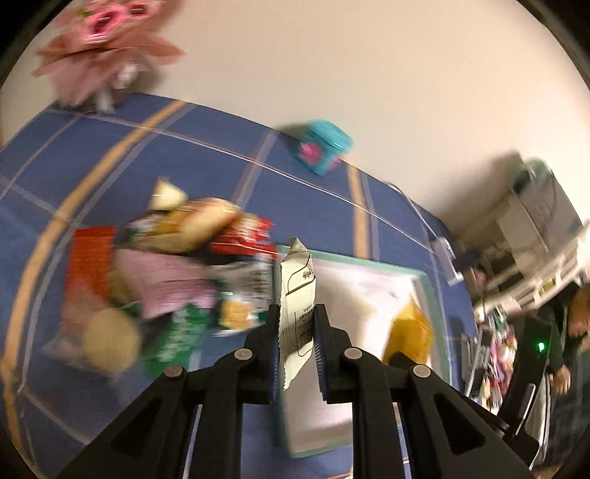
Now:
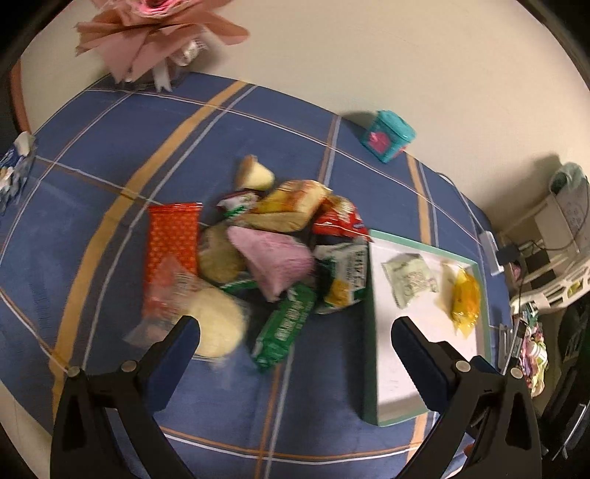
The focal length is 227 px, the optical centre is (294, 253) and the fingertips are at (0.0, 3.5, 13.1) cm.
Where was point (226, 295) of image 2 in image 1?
[125, 314]
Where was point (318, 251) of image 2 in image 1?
[210, 271]
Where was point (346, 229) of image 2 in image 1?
[247, 246]
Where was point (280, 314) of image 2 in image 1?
[163, 335]
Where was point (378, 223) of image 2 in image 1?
[302, 238]
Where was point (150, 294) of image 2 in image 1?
[66, 312]
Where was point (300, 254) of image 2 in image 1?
[185, 274]
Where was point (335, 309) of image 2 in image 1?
[235, 331]
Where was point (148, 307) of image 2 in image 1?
[63, 323]
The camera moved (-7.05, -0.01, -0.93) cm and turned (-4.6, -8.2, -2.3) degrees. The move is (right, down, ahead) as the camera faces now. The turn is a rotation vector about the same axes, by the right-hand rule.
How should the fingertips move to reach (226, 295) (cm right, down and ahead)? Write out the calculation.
Match in image 1: (125, 314)
Lens distortion: too large to triangulate
Depth by eye ≈ 17.9 cm
Right of the camera ≈ -5.5 cm
Down from the camera ≈ 3.5 cm
From the fingertips = (right, down, depth) − fingertips = (-5.5, 3.5, 17.9) − (0.0, 3.5, 13.1) = (-5.5, 0.0, 4.8) cm
Would the fingertips close on that exact spot? no
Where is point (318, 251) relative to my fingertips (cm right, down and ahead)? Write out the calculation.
Match in image 1: (210, 271)
Lens distortion: small
Corrected for the turn = (210, 271) rotated by (4.6, 8.2, 2.3) degrees = (245, 250)
Disparity in x = 245 − 318 = -73 px
Pixels from centre = 245 − 294 = -49 px
Depth = (focal length × move right − pixels from centre × move ahead) ÷ disparity = (227 × (-7.05) − (-49) × (-0.93)) ÷ (-73) = (-1600.35 − 45.57) ÷ (-73) = -1645.92 ÷ (-73) = 22.5 cm
Right of the camera = (x − centre x) × depth ÷ focal length = (318 − 294) × 22.5 ÷ 227 = 2.4 cm
Down from the camera = (y − centre y) × depth ÷ focal length = (251 − 253) × 22.5 ÷ 227 = -0.2 cm
From the fingertips = (right, down, depth) − fingertips = (2.4, -0.2, 22.5) − (0.0, 3.5, 13.1) = (2.4, -3.7, 9.4) cm
Would the fingertips close on that exact spot? no
